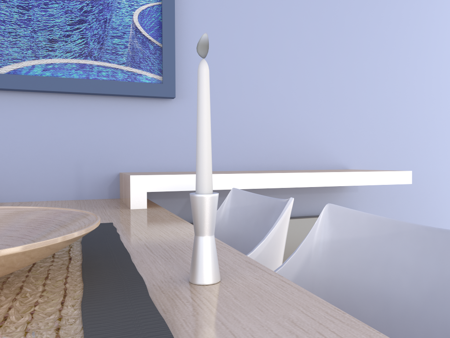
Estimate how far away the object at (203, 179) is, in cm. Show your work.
Endpoints: (205, 33), (205, 284)
Real span ≈ 35.3 cm
Apparent span = 284 − 33 = 251 px
Focal length ≈ 390 px
Distance = focal length × real span ÷ apparent span = 390 × 35.3 ÷ 251 = 54.8 cm
